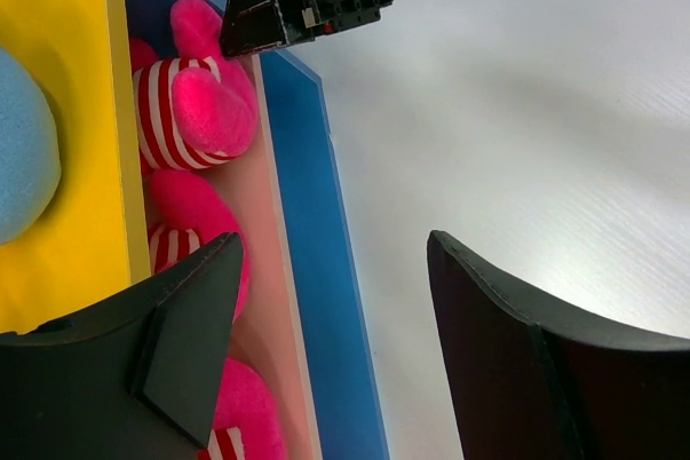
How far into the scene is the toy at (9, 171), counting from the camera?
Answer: 169 millimetres.
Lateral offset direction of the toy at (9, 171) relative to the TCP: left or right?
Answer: That's left.
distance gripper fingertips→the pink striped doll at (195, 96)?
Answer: About 143 millimetres straight-line.
